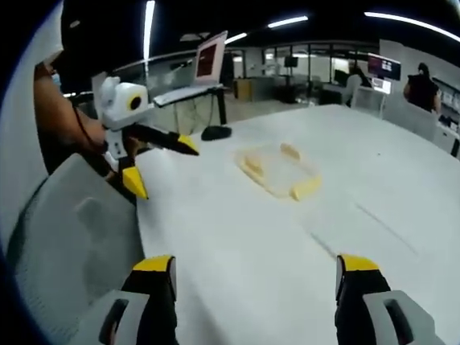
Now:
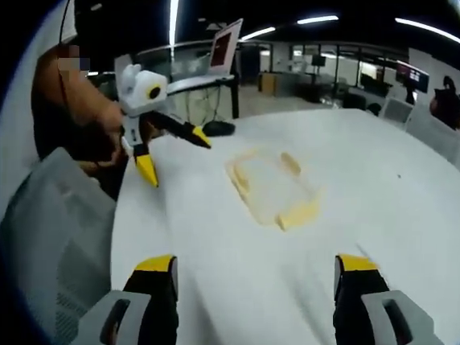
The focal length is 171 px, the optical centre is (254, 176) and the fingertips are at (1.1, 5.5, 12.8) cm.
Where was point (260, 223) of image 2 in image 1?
[275, 197]
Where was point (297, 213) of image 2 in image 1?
[305, 187]
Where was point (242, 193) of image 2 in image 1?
[256, 177]
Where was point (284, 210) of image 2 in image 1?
[295, 186]
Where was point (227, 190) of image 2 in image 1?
[239, 179]
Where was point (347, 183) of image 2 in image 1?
[339, 163]
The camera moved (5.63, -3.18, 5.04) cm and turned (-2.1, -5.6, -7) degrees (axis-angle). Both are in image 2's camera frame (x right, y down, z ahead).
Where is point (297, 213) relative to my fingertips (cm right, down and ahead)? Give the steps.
In image 1: (305, 187)
Lens distortion: small
Corrected for the turn = (305, 187) rotated by (2.1, 5.6, 7) degrees = (322, 188)
Disparity in x = 322 − 297 = 25 px
Pixels from centre = 322 − 254 = 68 px
Depth = (focal length × move right − pixels from centre × move ahead) / disparity = (171 × 5.63 − 68 × 5.04) / 25 = (962.73 − 342.72) / 25 = 620.01 / 25 = 24.8 cm
Right of the camera ≈ 6.4 cm
Down from the camera ≈ 5.6 cm
Offset = (right, down, depth) − fingertips = (6.4, 5.6, 24.8) − (1.1, 5.5, 12.8) = (5.3, 0.1, 12.0) cm
Would closing now pinch that exact spot? no
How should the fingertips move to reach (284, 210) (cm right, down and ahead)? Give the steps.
In image 1: (295, 186)
Lens distortion: small
Corrected for the turn = (295, 186) rotated by (2.1, 5.6, 7) degrees = (312, 186)
Disparity in x = 312 − 284 = 28 px
Pixels from centre = 312 − 254 = 58 px
Depth = (focal length × move right − pixels from centre × move ahead) / disparity = (171 × 5.63 − 58 × 5.04) / 28 = (962.73 − 292.32) / 28 = 670.41 / 28 = 23.9 cm
Right of the camera = (x − centre x) × depth / focal length = (284 − 254) × 23.9 / 171 = 4.2 cm
Down from the camera = (y − centre y) × depth / focal length = (210 − 176) × 23.9 / 171 = 4.8 cm
Offset = (right, down, depth) − fingertips = (4.2, 4.8, 23.9) − (1.1, 5.5, 12.8) = (3.1, -0.7, 11.1) cm
Would closing now pinch that exact spot? no
